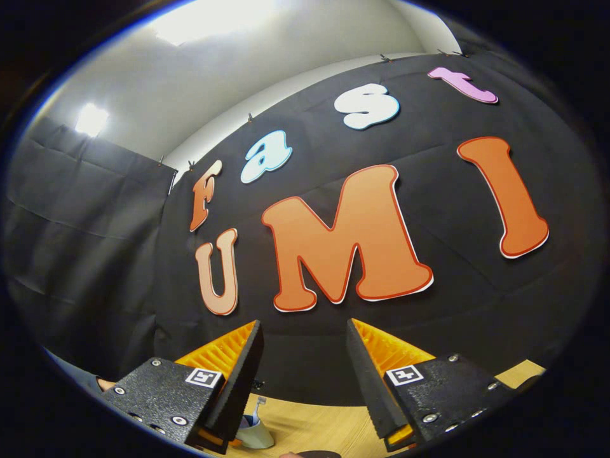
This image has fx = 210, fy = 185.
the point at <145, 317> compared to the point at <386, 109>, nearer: point at <386, 109>
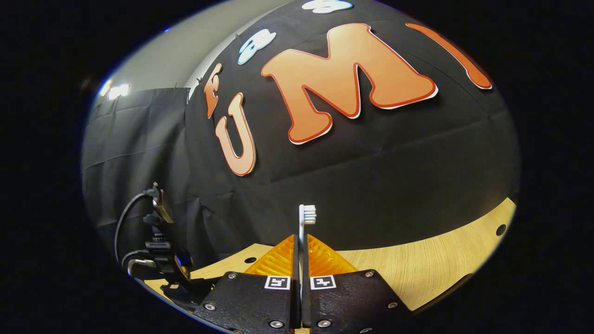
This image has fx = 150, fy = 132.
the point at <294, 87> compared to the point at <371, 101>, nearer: point at <371, 101>
